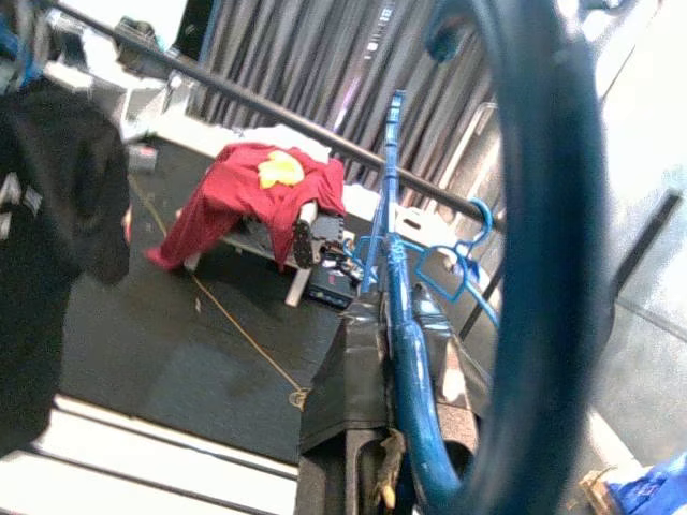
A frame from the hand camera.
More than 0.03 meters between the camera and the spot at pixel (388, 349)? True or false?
true
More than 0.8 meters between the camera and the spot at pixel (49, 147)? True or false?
false
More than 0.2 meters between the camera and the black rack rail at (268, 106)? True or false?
true
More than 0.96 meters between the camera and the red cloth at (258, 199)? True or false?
true
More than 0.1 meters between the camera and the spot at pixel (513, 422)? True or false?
false
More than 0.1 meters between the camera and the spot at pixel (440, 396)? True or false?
false
